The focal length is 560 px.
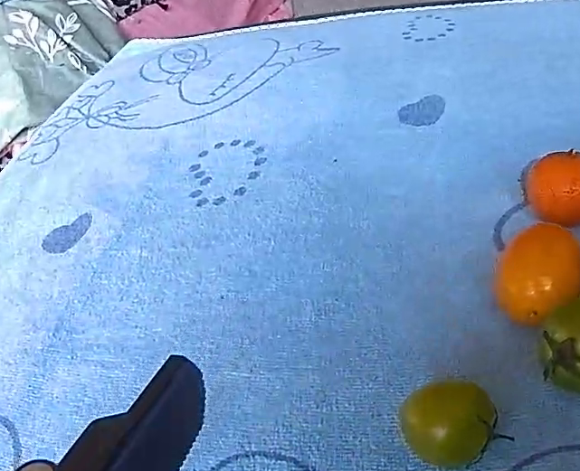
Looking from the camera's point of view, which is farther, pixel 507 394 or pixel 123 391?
pixel 123 391

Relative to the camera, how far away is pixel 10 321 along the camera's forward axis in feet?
0.885

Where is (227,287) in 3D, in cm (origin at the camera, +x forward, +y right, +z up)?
(25.7, -2.9, -2.4)

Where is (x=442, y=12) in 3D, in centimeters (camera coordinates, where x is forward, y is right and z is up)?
(49.9, 14.2, 21.9)

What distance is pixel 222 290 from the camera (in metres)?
0.256

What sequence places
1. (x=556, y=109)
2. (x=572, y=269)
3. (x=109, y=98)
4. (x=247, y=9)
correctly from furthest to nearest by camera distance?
1. (x=247, y=9)
2. (x=109, y=98)
3. (x=556, y=109)
4. (x=572, y=269)

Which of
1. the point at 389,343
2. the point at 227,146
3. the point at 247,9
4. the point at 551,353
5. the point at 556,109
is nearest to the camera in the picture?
the point at 551,353

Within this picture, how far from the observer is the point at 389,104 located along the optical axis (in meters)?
0.357

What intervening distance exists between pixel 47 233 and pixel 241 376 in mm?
179

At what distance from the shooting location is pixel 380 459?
7.01 inches

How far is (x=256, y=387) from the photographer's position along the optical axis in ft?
0.693

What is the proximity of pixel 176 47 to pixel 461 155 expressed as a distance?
1.170ft

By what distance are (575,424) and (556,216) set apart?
102 mm

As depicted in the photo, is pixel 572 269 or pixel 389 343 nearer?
pixel 572 269

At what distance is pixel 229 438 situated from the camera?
0.196m

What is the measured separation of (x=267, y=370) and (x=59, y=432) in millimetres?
95

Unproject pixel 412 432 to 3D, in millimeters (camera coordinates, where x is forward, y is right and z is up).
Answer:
(164, 36, -62)

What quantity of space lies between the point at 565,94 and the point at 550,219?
141 millimetres

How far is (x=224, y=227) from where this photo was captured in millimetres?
293

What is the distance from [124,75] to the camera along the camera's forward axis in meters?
0.508

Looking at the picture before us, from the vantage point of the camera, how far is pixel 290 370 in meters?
0.215

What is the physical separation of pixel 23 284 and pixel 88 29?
0.841 meters

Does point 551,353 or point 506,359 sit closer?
point 551,353
